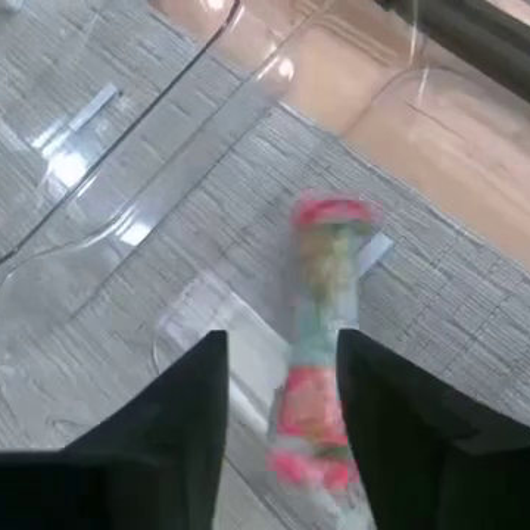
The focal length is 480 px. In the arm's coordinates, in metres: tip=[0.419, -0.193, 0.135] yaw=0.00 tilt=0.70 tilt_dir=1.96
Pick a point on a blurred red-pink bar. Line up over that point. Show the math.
Blurred red-pink bar: at (315, 354)
Going straight down, the gripper lands at: (344, 378)
Offset right in the image: about -0.012 m
Offset up in the image: about 0.011 m
Image right, in the arm's axes = (cos(yaw), sin(yaw)) = (cos(0.00), sin(0.00)) = (1.000, 0.000)
Image up, in the arm's axes = (-sin(yaw), cos(yaw)) = (0.000, 1.000)
Move = offset right * image right + offset up * image up = -0.012 * (1.000, 0.000) + 0.011 * (0.000, 1.000) = (-0.012, 0.011) m
Goal = tip + move = (0.419, -0.193) + (-0.012, 0.011) = (0.407, -0.182) m
Length of the move = sqrt((-0.012)^2 + 0.011^2) = 0.016 m
Lined up before moving (within 0.02 m)? 0.016 < 0.02, so yes
